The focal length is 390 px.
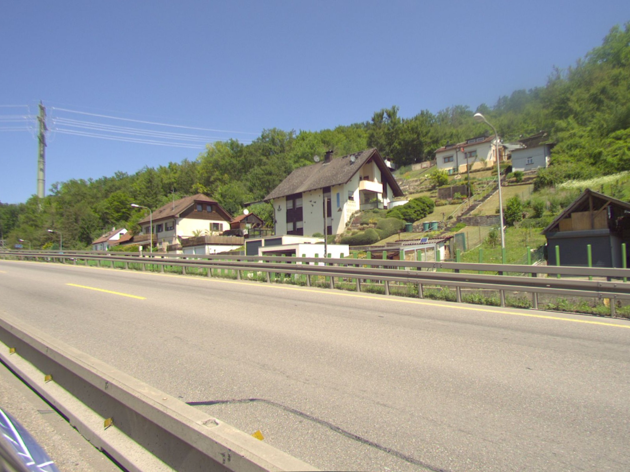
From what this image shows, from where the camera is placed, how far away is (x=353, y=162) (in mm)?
45935

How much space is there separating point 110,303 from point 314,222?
37.4 m

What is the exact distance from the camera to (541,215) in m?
33.7

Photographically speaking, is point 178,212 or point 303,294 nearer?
point 303,294

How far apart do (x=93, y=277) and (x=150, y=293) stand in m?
7.76

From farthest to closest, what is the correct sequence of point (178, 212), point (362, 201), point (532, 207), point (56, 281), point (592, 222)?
1. point (178, 212)
2. point (362, 201)
3. point (532, 207)
4. point (592, 222)
5. point (56, 281)

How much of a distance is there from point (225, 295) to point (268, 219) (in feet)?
170

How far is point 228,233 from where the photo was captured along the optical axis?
182 ft

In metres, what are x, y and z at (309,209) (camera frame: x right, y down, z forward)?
(-0.68, -3.11, 47.30)

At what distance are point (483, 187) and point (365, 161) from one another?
1810 centimetres

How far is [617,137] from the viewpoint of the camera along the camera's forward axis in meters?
43.3

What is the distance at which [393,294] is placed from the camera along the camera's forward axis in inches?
414

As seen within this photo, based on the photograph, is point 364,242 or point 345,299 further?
point 364,242

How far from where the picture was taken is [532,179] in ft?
158

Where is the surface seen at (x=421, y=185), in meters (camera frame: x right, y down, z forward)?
(17.56, -8.06, 64.56)

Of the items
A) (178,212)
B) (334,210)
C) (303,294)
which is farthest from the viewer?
(178,212)

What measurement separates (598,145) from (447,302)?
44.5 meters

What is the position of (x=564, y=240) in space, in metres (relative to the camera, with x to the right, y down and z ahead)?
(13.85, 0.23, 21.47)

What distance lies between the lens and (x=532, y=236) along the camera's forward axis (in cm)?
2885

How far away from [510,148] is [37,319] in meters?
66.5

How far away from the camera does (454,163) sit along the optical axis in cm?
6455

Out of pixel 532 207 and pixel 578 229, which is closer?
pixel 578 229

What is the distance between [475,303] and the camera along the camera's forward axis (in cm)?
921
